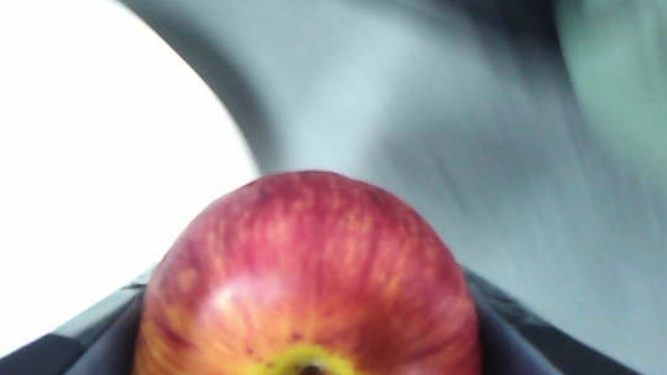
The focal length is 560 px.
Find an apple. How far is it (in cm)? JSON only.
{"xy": [309, 302], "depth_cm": 9.0}
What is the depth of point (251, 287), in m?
0.090
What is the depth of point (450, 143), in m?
0.232
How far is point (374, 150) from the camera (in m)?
0.236
